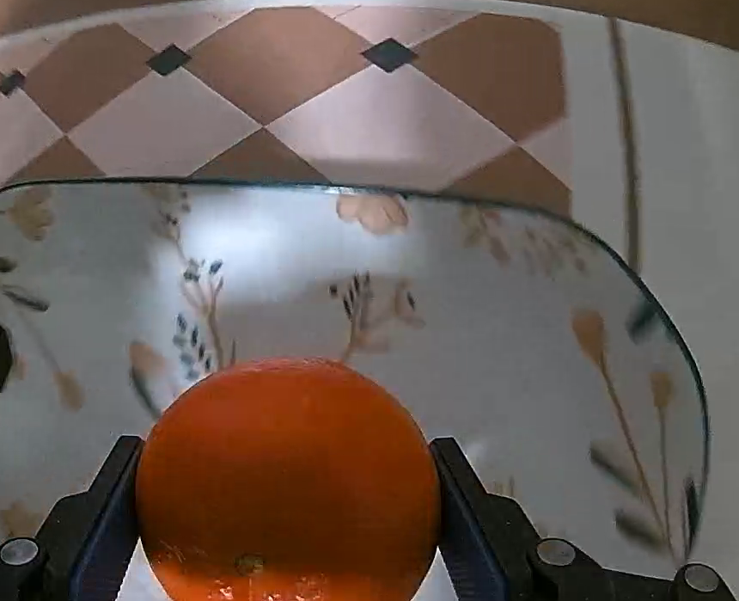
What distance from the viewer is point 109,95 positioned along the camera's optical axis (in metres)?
0.175

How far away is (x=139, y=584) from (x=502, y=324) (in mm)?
141

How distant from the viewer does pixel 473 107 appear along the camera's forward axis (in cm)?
16.3

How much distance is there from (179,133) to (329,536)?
0.477ft

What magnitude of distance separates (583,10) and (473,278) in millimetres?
116

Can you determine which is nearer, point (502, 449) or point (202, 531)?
point (202, 531)

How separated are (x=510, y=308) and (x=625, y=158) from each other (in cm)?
7.0

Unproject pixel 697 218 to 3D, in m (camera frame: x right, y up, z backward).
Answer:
(0.112, 0.027, -0.154)

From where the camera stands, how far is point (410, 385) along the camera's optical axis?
148mm

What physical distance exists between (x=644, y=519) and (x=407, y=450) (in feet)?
0.288

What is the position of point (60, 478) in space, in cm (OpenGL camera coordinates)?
(-10.4, -6.2, -15.3)

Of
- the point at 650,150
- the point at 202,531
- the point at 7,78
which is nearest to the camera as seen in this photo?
the point at 202,531

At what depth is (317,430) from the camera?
3.36 inches

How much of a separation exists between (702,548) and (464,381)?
0.357 feet

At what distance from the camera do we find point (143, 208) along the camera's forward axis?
0.144m

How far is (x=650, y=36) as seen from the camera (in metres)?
0.162

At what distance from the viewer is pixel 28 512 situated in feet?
0.497

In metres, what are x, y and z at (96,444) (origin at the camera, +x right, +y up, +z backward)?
(-0.088, -0.048, -0.153)

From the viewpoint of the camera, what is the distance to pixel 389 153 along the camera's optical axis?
0.164 metres

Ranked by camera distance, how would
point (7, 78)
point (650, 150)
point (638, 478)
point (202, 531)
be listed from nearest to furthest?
point (202, 531), point (638, 478), point (650, 150), point (7, 78)

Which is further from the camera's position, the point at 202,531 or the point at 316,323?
the point at 316,323

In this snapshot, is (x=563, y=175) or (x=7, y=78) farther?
(x=7, y=78)

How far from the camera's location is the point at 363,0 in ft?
0.561
